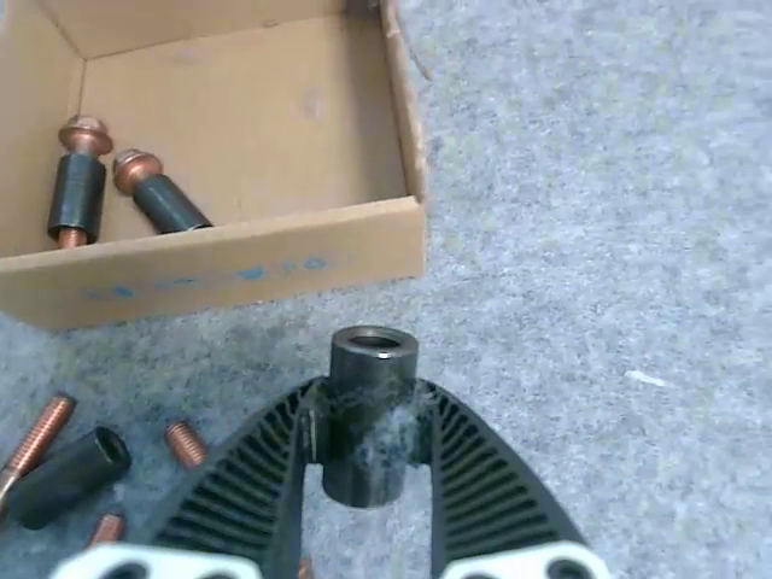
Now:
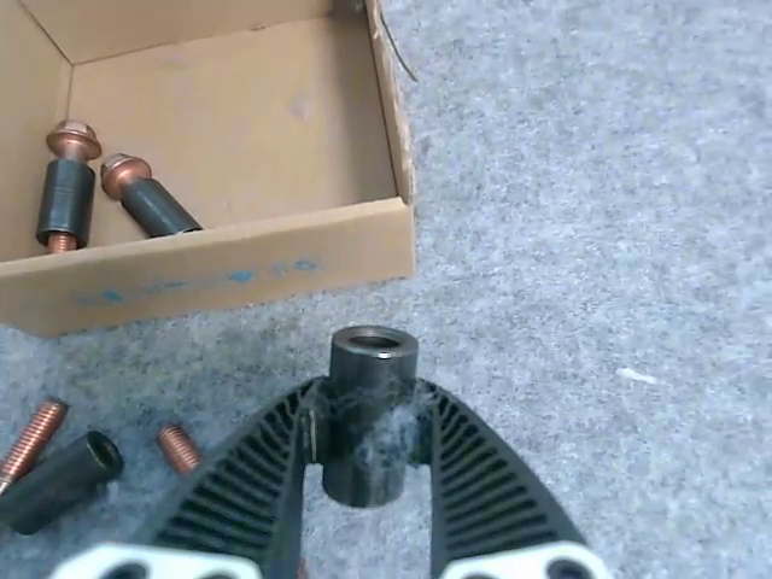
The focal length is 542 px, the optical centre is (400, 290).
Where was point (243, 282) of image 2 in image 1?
[252, 280]
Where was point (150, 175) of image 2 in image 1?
[161, 171]
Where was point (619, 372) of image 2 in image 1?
[628, 374]
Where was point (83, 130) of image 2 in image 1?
[95, 125]
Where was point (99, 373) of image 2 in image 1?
[108, 368]
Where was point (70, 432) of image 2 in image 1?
[78, 427]
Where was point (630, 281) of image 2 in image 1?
[640, 283]
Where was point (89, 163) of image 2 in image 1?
[101, 158]
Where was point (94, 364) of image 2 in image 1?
[103, 360]
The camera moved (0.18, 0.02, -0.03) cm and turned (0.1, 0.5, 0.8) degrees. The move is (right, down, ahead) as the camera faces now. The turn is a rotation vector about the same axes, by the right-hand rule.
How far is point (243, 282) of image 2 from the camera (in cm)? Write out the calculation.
Match in image 1: (252, 280)
Lens distortion: small
Without the rotation = (252, 280) rotated by (-0.1, -0.5, -0.8) degrees = (247, 283)
Parallax in x = 247 − 243 = 4 px, too small to triangulate
Depth by eye ≈ 19.3 cm
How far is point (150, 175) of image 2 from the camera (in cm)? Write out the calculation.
Match in image 1: (161, 171)
Lens distortion: small
Without the rotation = (161, 171) rotated by (-0.1, -0.5, -0.8) degrees = (154, 175)
Parallax in x = 154 − 150 = 4 px, too small to triangulate
Depth by eye ≈ 22.9 cm
